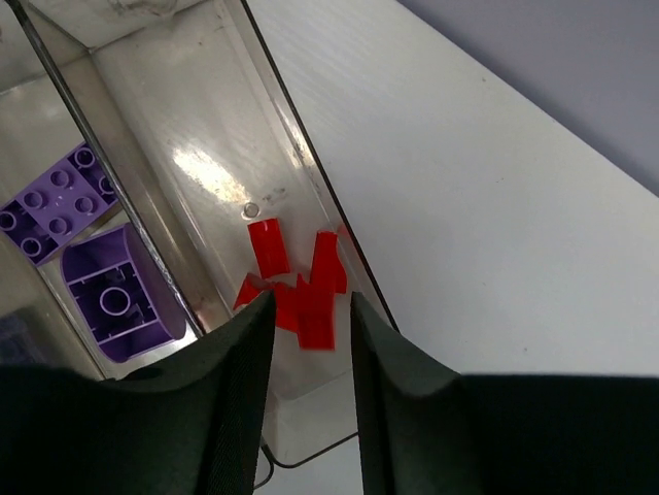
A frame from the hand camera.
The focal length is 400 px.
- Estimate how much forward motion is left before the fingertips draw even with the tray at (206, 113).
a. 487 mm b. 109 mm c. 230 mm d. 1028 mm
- b. 109 mm
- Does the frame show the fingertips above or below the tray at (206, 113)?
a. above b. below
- b. below
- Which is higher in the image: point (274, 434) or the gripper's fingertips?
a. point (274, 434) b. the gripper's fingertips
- b. the gripper's fingertips
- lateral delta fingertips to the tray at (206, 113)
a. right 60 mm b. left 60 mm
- b. left 60 mm
